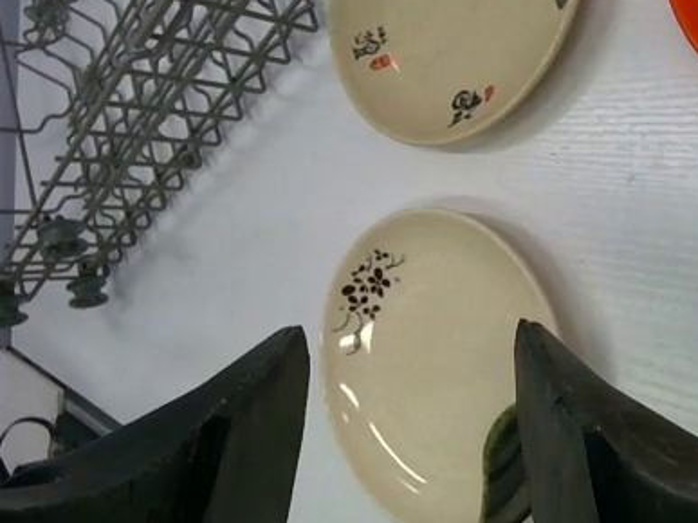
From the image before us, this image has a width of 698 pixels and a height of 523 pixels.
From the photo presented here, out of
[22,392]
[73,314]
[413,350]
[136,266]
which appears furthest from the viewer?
[22,392]

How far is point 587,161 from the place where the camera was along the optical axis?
0.272 m

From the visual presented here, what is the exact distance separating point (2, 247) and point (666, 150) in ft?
2.489

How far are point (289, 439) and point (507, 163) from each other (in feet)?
0.674

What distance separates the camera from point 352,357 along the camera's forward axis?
0.382 m

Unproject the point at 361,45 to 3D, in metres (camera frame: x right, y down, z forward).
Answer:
(0.007, -0.110, 0.363)

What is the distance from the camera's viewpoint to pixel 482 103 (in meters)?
0.304

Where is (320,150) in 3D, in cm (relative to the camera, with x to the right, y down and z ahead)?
(-1.5, -6.2, 40.0)

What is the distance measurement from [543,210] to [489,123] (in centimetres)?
4.2

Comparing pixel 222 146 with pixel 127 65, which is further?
pixel 222 146

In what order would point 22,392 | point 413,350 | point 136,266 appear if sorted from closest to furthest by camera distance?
point 413,350 < point 136,266 < point 22,392

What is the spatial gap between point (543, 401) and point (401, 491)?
273 millimetres

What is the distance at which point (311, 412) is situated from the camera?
415 mm

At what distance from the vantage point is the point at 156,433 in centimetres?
9.2

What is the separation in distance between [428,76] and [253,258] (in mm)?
175

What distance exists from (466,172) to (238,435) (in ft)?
0.795

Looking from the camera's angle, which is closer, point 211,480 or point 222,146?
point 211,480

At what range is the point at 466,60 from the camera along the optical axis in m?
0.318

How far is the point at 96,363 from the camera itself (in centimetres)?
64.4

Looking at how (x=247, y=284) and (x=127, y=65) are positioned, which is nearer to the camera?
(x=127, y=65)

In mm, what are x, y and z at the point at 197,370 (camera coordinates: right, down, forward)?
(-104, 75, 512)

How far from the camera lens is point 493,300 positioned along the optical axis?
310 millimetres

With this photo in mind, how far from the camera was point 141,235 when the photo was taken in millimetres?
568
